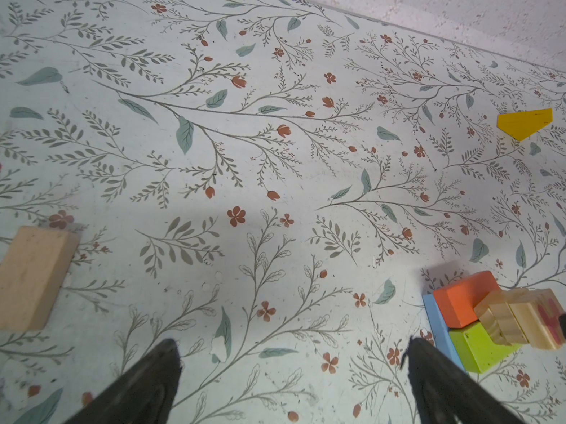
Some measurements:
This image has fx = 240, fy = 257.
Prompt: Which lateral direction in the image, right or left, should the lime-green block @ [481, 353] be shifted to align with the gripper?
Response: left

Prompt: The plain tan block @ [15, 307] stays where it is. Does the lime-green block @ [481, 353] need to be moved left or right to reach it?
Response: left

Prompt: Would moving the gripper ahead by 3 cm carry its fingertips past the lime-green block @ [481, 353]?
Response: no

